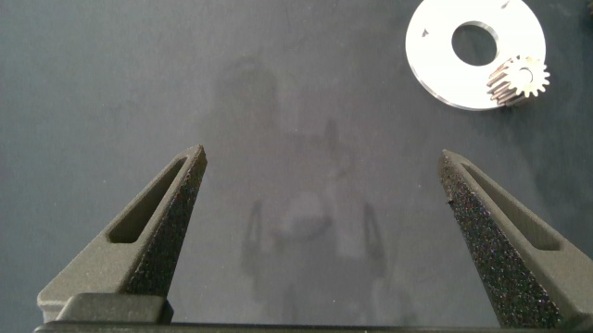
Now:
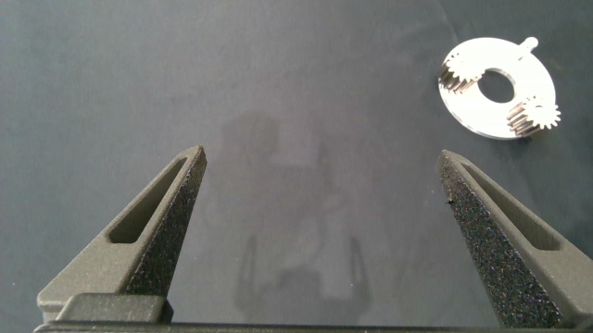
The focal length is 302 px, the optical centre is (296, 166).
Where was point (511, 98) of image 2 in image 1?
[493, 58]
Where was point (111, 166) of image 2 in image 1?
[40, 194]
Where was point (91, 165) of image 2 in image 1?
[16, 194]
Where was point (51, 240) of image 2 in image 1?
out of view
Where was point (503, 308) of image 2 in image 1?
on the gripper
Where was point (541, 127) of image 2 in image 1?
[526, 95]
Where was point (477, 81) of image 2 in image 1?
[451, 40]
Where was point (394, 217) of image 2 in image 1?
[362, 216]
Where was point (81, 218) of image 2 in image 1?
[15, 256]
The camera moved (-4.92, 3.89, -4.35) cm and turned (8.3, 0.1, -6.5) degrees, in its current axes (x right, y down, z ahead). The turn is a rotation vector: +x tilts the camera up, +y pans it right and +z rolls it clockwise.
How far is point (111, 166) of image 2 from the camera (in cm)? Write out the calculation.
Same point in image 1: (40, 194)
Lens distortion: small
Without the rotation = (40, 194) rotated by (-8.3, -0.1, 6.5) degrees = (31, 209)
Shift in x = 31 - 111 = -80 px
Pixels from centre = 31 - 296 = -265 px
Depth = (focal length · move right - pixels from centre · move ahead) / shift = (302 · (-4.92) - (-265) · (-4.35)) / (-80) = (-1485.84 - 1152.75) / (-80) = -2638.59 / (-80) = 33.0 cm
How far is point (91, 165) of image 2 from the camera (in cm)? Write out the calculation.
Same point in image 1: (16, 194)
Lens distortion: small
Without the rotation = (16, 194) rotated by (-8.3, -0.1, 6.5) degrees = (6, 206)
Shift in x = 6 - 91 = -85 px
Pixels from centre = 6 - 296 = -290 px
Depth = (focal length · move right - pixels from centre · move ahead) / shift = (302 · (-4.92) - (-290) · (-4.35)) / (-85) = (-1485.84 - 1261.5) / (-85) = -2747.34 / (-85) = 32.3 cm
